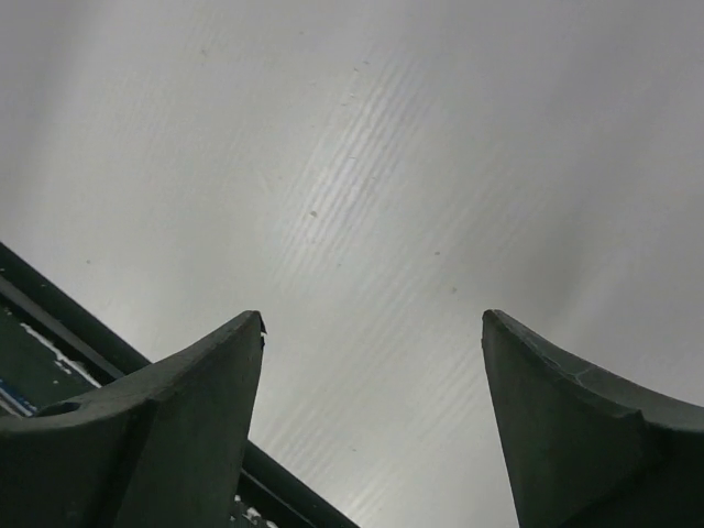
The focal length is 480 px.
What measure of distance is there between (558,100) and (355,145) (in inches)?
3.83

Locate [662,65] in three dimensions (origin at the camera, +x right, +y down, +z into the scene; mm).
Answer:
(130, -83, 191)

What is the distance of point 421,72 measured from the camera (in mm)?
224

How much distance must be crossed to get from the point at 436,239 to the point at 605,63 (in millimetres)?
107

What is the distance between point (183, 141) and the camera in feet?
0.906

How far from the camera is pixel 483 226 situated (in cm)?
22.9

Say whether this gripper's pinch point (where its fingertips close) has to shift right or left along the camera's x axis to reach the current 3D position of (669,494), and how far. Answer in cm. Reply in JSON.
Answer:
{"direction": "right", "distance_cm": 3.2}

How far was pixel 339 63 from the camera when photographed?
0.236 metres

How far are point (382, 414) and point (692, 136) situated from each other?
203mm

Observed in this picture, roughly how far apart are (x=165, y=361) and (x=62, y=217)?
0.267 m

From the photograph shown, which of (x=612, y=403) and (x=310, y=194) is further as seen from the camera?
(x=310, y=194)

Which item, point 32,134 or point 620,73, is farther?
point 32,134

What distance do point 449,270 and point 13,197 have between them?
0.968ft

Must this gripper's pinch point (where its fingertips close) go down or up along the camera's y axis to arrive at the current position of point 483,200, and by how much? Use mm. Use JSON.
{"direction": "up", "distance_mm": 48}

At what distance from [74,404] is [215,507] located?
43 mm

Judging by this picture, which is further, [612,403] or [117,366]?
[117,366]

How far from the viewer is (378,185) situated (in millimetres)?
243

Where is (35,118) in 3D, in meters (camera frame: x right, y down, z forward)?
(-0.199, -0.092, 0.308)

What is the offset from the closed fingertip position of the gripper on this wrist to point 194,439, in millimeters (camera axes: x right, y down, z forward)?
(-37, 17, -54)

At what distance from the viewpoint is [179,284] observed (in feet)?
0.979

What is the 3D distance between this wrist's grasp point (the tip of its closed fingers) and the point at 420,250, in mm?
101

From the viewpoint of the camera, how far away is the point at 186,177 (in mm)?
281

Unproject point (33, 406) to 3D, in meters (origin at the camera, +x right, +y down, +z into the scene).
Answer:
(-0.237, 0.106, 0.364)

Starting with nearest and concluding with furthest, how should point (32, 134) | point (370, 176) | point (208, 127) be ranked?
1. point (370, 176)
2. point (208, 127)
3. point (32, 134)

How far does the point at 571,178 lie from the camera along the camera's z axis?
212 millimetres

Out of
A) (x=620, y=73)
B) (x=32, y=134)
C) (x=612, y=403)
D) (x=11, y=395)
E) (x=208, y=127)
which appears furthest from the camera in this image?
(x=11, y=395)

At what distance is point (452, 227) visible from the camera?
0.234 m
